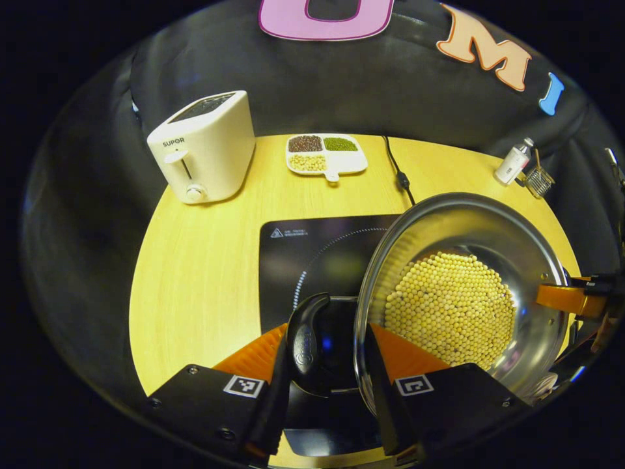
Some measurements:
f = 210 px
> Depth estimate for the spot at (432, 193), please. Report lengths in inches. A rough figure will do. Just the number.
13
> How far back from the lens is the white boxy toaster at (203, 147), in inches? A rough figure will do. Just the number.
9
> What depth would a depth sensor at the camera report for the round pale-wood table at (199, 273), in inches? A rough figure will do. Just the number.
10
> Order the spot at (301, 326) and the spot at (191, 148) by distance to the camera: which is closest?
spot at (301, 326)
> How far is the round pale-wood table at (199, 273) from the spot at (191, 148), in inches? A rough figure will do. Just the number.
7
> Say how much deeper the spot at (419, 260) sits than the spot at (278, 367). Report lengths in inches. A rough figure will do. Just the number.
4
